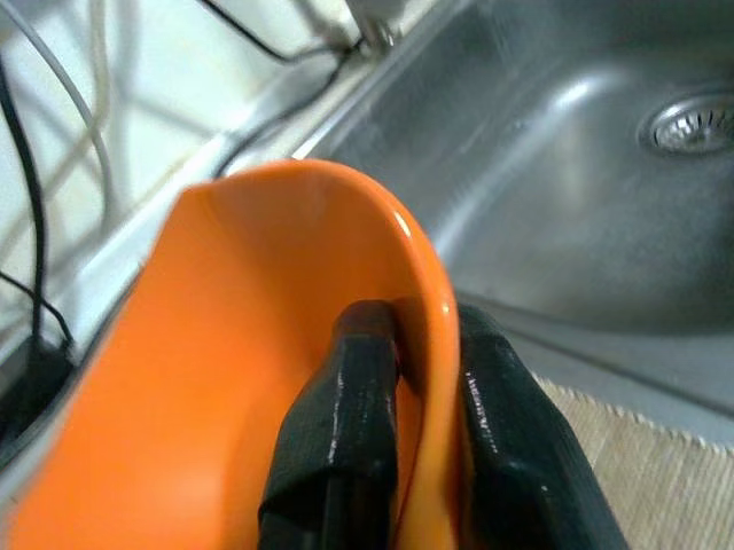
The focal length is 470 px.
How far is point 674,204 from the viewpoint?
1.391ft

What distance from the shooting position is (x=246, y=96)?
17.67 inches

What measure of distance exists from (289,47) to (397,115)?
137 mm

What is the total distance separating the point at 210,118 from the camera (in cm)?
43.2

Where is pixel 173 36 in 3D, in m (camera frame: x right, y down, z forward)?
(-0.169, -0.207, 0.394)

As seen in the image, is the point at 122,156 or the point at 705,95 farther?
the point at 705,95

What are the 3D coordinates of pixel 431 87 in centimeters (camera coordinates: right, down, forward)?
(5.9, -18.7, 45.5)

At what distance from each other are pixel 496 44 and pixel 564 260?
0.24 meters

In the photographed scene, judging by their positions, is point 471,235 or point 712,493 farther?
point 471,235

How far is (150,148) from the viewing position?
405 millimetres

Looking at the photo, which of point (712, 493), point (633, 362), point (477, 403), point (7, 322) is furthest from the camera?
point (7, 322)

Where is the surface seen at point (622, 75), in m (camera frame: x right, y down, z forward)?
(0.288, -0.234, 0.531)

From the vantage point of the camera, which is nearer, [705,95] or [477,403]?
[477,403]

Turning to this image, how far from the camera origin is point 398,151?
17.39 inches

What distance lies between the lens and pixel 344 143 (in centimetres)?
40.0

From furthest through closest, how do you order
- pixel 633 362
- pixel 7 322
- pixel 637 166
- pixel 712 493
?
pixel 637 166, pixel 7 322, pixel 633 362, pixel 712 493

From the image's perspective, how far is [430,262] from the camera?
79mm

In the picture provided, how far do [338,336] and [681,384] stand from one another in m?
0.12

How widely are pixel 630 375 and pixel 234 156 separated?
38.9 centimetres

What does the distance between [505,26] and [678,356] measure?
0.45 meters

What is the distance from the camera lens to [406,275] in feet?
0.27

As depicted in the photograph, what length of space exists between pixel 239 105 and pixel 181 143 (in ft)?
0.22

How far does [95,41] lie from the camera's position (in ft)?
1.17
